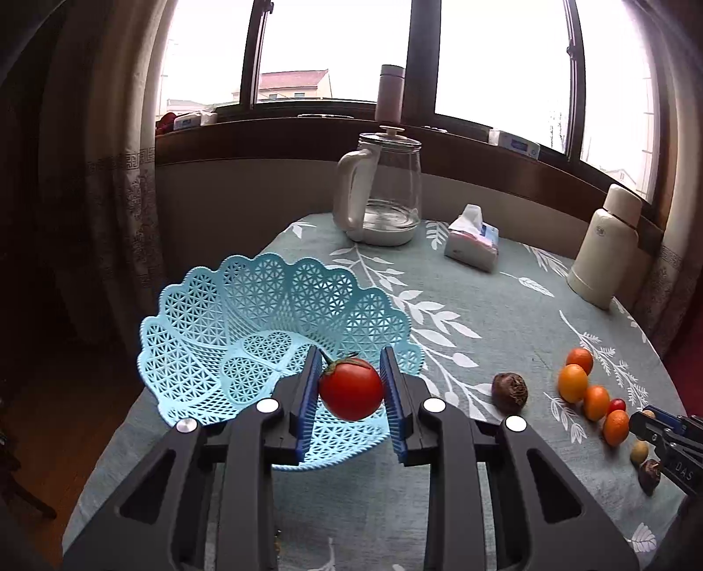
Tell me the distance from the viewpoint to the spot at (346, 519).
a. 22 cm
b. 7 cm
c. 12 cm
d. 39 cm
c.

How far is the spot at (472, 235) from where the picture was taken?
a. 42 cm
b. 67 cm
a.

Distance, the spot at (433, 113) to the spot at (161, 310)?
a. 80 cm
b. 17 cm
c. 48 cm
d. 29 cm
a.

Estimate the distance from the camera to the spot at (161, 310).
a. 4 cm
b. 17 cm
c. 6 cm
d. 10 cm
b.

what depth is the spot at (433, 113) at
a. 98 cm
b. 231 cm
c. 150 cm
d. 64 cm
d.

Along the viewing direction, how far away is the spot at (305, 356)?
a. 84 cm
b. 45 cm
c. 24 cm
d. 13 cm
c.

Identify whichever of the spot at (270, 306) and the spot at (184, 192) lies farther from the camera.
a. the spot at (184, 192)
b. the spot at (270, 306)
a.

